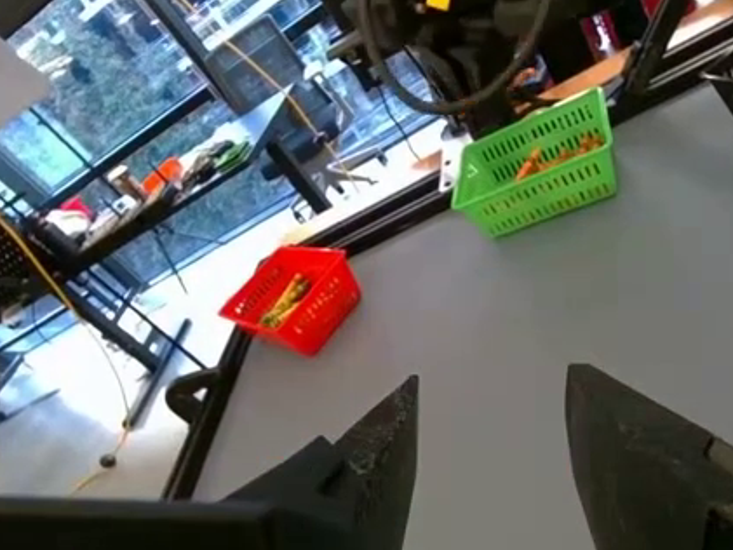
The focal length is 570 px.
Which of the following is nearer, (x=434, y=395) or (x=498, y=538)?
(x=498, y=538)

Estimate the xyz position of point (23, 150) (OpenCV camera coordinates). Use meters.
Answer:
(-1.971, -0.717, 3.496)

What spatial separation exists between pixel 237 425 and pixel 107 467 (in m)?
2.39

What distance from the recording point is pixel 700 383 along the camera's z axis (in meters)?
0.30

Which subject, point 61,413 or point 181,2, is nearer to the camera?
point 181,2

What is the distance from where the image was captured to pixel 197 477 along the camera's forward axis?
1.791 feet

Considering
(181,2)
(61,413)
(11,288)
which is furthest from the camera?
(61,413)

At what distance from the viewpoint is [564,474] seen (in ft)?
1.04

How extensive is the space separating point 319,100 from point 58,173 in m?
1.73

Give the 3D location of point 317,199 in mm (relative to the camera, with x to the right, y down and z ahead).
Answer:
(-197, -316, 2413)

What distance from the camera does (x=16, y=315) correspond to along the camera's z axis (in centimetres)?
235.6

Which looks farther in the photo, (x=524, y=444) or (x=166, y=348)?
(x=166, y=348)

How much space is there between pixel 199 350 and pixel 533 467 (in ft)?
9.09

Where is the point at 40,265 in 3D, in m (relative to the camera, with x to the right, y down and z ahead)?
(-1.185, -0.032, 2.194)

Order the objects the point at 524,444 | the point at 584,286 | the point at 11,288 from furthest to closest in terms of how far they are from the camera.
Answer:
the point at 11,288, the point at 584,286, the point at 524,444

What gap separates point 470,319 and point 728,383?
215mm

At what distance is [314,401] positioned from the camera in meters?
0.53

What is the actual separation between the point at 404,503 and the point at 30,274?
2467 mm

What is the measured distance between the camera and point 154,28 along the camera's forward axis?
318.9 cm

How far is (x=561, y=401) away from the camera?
35.8 cm

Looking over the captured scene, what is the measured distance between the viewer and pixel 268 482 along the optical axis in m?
0.07

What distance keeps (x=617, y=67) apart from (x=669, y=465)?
718 mm

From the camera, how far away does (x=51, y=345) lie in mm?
3942
